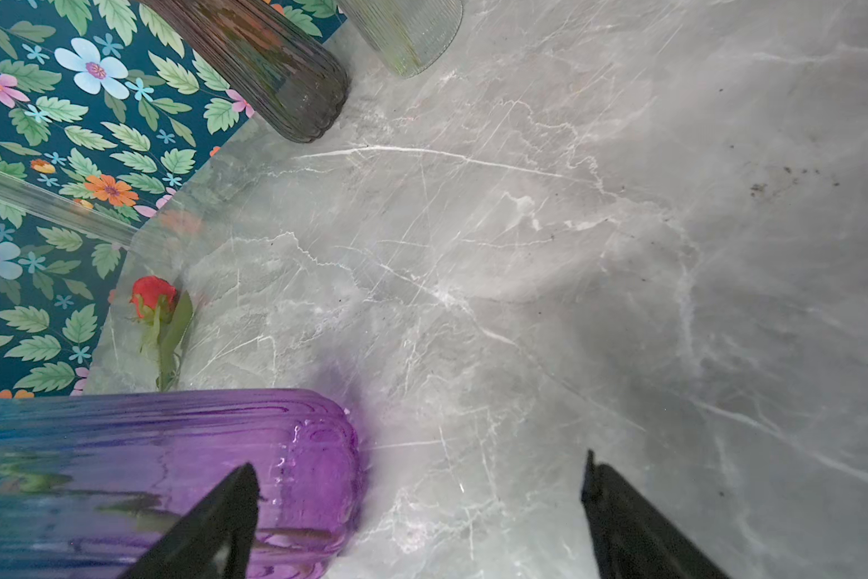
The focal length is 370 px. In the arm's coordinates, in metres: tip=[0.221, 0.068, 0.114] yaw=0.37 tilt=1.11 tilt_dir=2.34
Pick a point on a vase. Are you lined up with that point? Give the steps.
Vase: at (273, 64)
Going straight down, the gripper lands at: (562, 485)
Offset right in the image ~ -0.183 m
Offset up in the image ~ 0.340 m
Image right, in the arm's axes = (cos(yaw), sin(yaw)) = (cos(0.37), sin(0.37)) = (0.932, 0.362)
Image up, in the arm's axes = (-sin(yaw), cos(yaw)) = (-0.362, 0.932)
Move = offset right * image right + offset up * image up = -0.183 * (0.932, 0.362) + 0.340 * (-0.362, 0.932) = (-0.294, 0.251) m
Target = tip + move = (0.221, 0.068) + (-0.294, 0.251) = (-0.073, 0.319) m
Length of the move = sqrt((-0.294)**2 + 0.251**2) = 0.387 m
Lined up (within 0.02 m)? 0.387 >= 0.02, so no
